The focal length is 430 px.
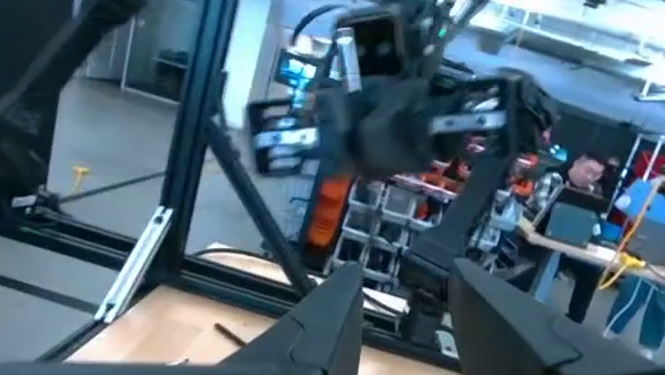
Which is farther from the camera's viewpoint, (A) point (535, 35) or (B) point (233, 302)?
(A) point (535, 35)

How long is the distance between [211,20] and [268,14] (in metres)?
3.981

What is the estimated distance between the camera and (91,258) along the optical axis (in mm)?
602

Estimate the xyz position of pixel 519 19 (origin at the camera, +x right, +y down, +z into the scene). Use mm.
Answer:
(1640, -1474, 3740)

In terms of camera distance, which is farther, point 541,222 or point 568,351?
point 541,222

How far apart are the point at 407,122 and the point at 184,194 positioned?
0.386 meters

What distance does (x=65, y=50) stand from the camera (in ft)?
1.861

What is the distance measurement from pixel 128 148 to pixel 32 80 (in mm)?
3273

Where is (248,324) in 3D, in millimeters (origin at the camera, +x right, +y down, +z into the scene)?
(-106, 175, 559)

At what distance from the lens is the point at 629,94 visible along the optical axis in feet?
12.545

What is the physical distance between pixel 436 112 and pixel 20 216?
602 mm

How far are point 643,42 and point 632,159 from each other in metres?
1.006

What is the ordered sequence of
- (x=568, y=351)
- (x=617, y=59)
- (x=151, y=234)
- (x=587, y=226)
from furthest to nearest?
(x=617, y=59), (x=587, y=226), (x=151, y=234), (x=568, y=351)

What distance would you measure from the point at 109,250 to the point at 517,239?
1.915 metres

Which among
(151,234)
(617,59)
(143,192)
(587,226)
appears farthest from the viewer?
(617,59)

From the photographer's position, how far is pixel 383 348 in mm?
579

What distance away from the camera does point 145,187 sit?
3190mm

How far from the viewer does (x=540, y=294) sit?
2202mm

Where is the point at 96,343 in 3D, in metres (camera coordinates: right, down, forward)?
(-0.241, 0.160, 0.456)

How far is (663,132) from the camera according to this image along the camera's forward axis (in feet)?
12.427

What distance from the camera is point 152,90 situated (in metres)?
4.247

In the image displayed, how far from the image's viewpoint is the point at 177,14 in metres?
4.174

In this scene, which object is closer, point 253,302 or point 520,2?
point 253,302
